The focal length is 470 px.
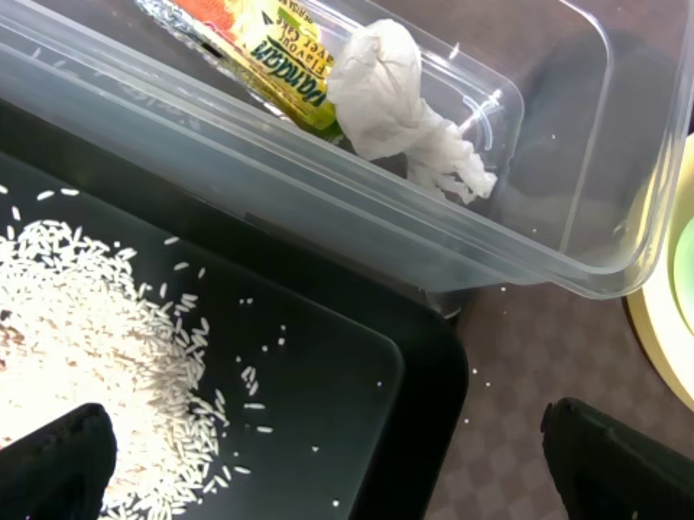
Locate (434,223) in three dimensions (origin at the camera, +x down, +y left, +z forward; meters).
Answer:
(-0.010, -0.024, 0.129)

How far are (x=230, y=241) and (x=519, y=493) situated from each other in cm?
17.8

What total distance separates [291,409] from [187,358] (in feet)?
0.161

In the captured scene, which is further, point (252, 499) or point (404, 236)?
point (252, 499)

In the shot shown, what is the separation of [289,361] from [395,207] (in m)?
0.104

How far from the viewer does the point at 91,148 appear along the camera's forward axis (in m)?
0.167

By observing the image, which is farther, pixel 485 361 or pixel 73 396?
pixel 485 361

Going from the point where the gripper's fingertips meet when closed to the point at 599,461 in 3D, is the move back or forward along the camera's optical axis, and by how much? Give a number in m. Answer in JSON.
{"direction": "back", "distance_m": 0.020}

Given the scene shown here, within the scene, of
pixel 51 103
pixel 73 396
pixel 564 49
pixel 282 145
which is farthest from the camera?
pixel 564 49

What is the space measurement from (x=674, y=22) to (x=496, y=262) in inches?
4.39

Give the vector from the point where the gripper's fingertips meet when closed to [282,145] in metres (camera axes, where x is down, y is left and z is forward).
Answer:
(-0.064, 0.012, 0.027)

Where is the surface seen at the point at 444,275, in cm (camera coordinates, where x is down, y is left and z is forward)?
(0.6, -3.7, 18.2)

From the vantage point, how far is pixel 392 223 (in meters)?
0.139

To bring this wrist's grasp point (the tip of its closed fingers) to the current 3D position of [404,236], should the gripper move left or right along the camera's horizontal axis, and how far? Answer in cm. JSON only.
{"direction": "right", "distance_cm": 2.3}

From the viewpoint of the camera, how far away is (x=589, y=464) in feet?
0.256

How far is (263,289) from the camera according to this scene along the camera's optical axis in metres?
0.208

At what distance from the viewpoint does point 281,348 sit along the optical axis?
0.205 metres

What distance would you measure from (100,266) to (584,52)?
0.730ft

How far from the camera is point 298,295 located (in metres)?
0.211

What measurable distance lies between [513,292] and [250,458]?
0.491 feet

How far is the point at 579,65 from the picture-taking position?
8.14 inches

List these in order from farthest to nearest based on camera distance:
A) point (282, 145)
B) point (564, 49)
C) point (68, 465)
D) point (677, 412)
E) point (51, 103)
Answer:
point (677, 412)
point (564, 49)
point (51, 103)
point (282, 145)
point (68, 465)

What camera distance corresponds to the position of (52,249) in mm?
186

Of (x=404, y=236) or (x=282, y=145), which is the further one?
(x=404, y=236)

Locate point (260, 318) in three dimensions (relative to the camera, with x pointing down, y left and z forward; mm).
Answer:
(26, 38, 205)

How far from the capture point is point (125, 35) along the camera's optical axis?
0.210m

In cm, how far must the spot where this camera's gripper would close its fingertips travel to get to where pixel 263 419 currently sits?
11.1
